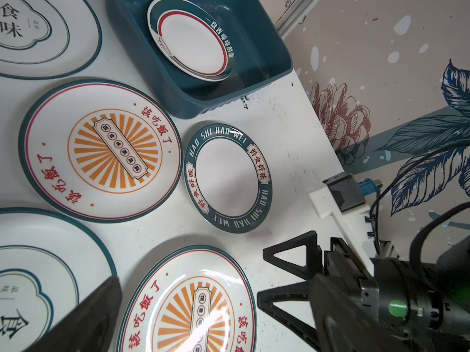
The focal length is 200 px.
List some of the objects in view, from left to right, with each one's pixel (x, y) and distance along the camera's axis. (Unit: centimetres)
1. white plate with orange sunburst: [95, 150]; 24.8 cm
2. small plate with teal rim: [189, 37]; 38.3 cm
3. white plate with orange sunburst: [197, 298]; 26.2 cm
4. small plate with teal rim: [228, 176]; 35.5 cm
5. teal plastic bin: [262, 57]; 49.4 cm

